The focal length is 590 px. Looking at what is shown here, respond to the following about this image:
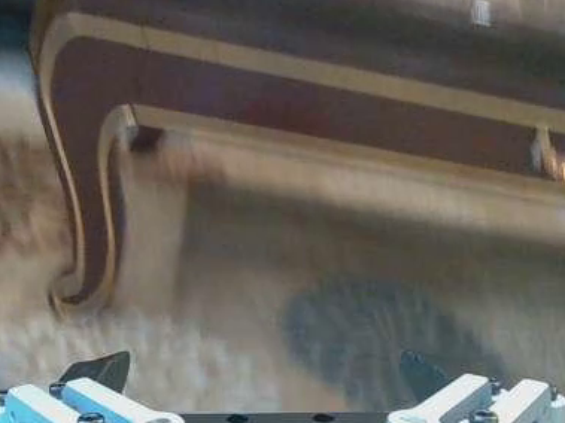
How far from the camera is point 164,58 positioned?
67.7 cm

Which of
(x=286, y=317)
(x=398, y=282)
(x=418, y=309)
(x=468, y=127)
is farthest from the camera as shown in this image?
(x=398, y=282)

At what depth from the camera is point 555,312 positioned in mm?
1194

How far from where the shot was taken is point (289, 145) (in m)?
0.726

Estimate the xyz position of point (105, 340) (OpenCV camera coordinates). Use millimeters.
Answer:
(-245, 178, 791)

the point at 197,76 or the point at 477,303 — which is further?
the point at 477,303

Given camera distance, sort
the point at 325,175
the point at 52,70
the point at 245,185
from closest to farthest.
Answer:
the point at 52,70 → the point at 245,185 → the point at 325,175

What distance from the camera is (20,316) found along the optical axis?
793mm

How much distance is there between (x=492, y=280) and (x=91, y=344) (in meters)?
0.847

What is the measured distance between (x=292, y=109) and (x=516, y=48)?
10.30 inches

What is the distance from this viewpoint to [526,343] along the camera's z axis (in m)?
1.058

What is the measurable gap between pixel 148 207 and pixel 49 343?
47.7cm

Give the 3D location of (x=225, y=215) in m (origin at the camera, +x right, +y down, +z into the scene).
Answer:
(-0.122, 0.008, 1.246)

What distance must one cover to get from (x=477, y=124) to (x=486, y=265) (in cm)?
65.0

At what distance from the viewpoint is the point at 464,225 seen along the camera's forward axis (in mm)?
1514

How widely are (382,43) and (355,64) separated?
0.122ft

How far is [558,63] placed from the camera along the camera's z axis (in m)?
0.710

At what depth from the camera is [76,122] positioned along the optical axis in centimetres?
70.2

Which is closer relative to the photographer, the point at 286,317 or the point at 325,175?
the point at 286,317

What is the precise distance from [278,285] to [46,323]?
1.326 feet

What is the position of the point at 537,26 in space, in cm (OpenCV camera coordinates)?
(27.2, -19.9, 65.7)

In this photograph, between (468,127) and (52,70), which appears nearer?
(52,70)

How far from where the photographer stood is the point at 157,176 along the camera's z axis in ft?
4.441
